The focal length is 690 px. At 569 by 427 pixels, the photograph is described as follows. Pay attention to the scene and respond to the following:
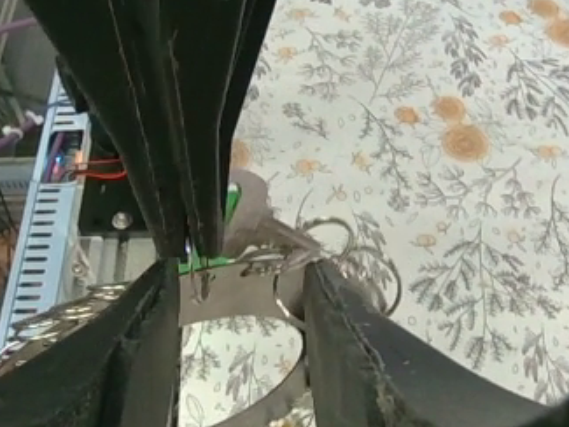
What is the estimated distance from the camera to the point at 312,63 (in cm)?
64.1

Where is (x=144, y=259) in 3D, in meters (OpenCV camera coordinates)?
(-0.108, 0.035, 0.523)

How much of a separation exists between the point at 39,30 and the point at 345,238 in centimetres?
38.4

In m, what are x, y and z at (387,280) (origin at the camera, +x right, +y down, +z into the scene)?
(0.076, 0.049, 0.513)

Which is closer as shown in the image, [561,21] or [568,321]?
[568,321]

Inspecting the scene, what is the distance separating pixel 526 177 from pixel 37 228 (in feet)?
1.30

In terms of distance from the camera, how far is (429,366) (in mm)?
89

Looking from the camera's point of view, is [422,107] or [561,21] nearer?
[422,107]

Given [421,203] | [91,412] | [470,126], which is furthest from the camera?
[470,126]

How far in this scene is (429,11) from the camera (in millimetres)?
683

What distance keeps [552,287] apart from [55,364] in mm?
480

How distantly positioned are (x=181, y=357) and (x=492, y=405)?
1.391ft

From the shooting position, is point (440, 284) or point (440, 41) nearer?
point (440, 284)

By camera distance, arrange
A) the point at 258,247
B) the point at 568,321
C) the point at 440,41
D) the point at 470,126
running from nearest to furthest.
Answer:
the point at 258,247
the point at 568,321
the point at 470,126
the point at 440,41

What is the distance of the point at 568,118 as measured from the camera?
60.4cm

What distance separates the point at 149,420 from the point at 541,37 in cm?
65.2

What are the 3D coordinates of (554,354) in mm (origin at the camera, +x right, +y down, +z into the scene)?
(184, 96, 483)

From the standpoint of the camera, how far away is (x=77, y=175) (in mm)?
565

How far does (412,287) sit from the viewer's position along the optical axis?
0.51m

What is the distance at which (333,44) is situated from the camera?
657 mm

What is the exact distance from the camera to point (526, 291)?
0.51 meters

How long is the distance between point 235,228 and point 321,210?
1.199 feet

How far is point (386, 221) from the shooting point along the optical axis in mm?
542
